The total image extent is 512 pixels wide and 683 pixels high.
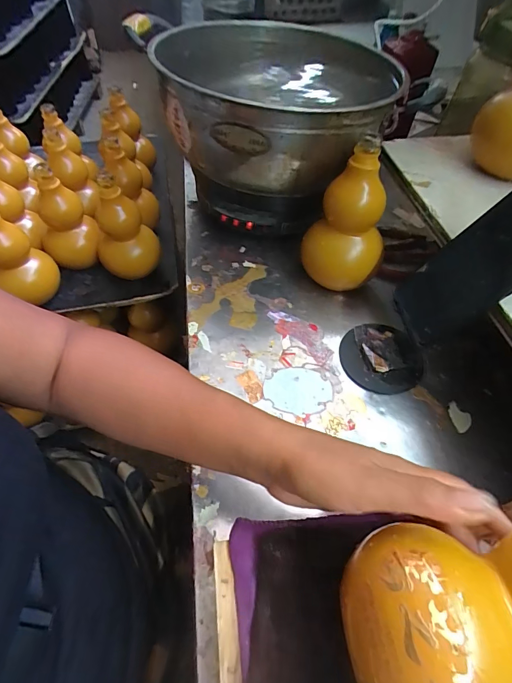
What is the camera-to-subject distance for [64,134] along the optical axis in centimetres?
68.1

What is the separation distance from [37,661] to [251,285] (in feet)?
1.300

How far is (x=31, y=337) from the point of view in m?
0.281

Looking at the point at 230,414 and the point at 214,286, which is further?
the point at 214,286

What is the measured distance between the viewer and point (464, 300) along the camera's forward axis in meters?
0.332

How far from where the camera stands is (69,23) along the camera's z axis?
182.9 centimetres

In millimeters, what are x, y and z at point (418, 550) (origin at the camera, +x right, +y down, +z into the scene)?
(84, 108, 198)

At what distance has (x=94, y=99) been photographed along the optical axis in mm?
1740

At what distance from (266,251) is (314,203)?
0.091 metres

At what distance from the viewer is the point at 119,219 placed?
581 mm

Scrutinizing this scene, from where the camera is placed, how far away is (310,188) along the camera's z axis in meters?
0.484

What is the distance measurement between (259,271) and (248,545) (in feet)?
1.126

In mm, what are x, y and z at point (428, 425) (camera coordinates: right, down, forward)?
(175, 85, 388)

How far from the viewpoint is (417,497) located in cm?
19.9

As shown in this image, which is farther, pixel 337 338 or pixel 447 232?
pixel 337 338

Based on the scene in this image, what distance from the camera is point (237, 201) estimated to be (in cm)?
51.3

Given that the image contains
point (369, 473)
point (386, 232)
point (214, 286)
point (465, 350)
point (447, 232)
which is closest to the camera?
point (369, 473)

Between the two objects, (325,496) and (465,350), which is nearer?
(325,496)

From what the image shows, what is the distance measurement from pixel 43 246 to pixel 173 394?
0.516 meters

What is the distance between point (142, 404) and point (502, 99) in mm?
466

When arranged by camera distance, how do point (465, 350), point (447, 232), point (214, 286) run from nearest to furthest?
1. point (447, 232)
2. point (465, 350)
3. point (214, 286)

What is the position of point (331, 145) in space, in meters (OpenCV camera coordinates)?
(0.084, -0.217, 0.424)

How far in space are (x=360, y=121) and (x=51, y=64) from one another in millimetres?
1780
